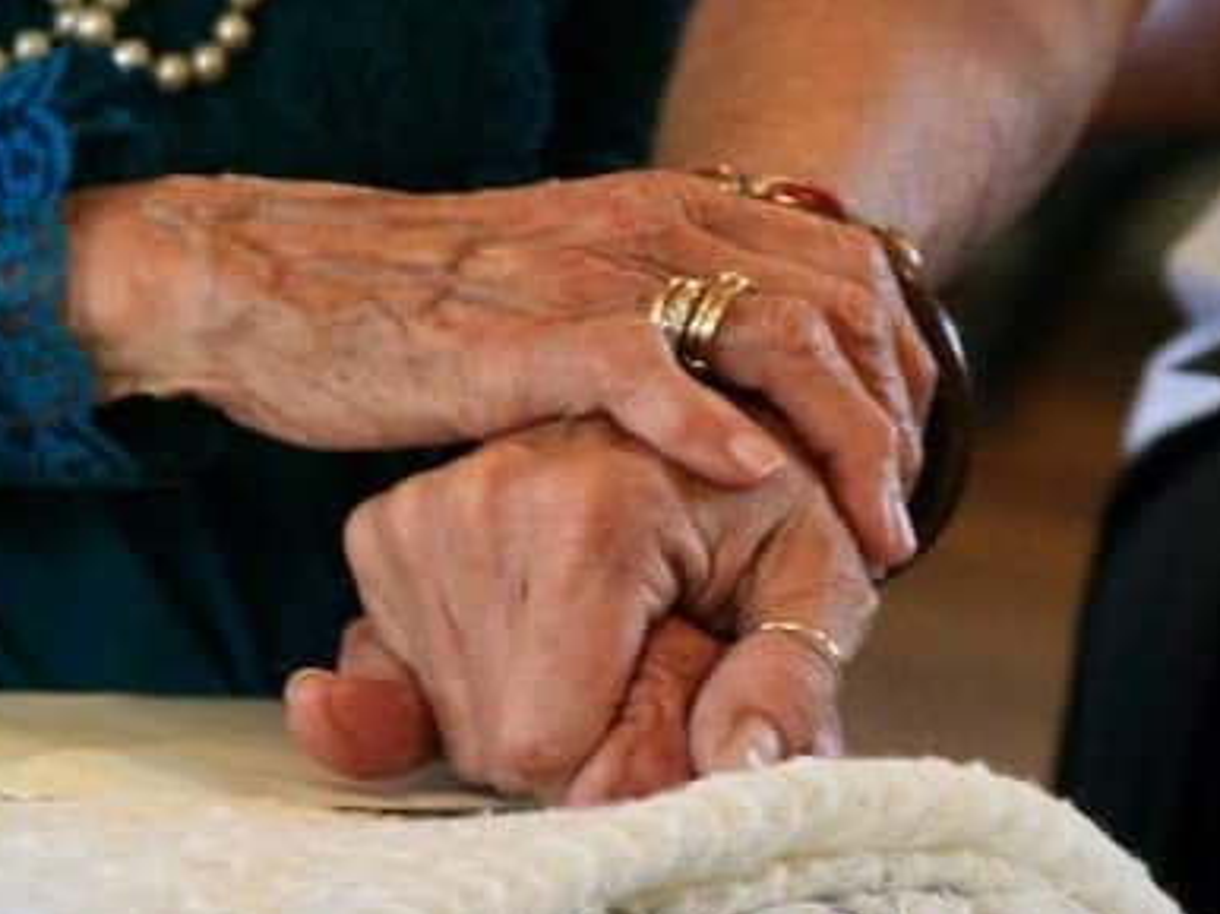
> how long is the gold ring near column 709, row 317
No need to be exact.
0.02m
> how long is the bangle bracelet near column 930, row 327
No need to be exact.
0.07m
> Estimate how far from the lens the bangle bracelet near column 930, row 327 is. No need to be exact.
0.93m
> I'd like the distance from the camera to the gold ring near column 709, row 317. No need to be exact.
0.89m
